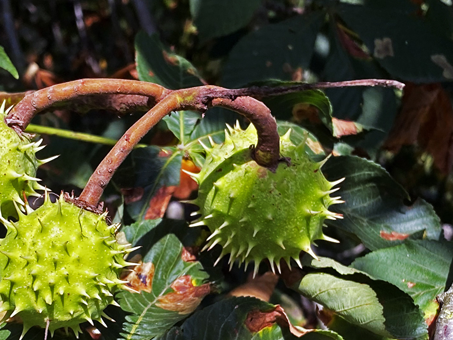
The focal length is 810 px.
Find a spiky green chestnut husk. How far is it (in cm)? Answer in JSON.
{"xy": [57, 266], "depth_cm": 28.1}
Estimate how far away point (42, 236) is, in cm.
28.4
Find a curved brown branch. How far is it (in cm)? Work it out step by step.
Position in the image: (162, 108)
Endpoints: (8, 121), (402, 85)
Apparent size = sqrt((402 - 8)^2 + (121 - 85)^2) = 396 px
Physical size: about 14.6 cm
Depth = focal length * physical size / apparent size = 810 * 14.6 / 396 = 29.9 cm
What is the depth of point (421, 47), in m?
0.417
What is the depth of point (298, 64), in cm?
43.0
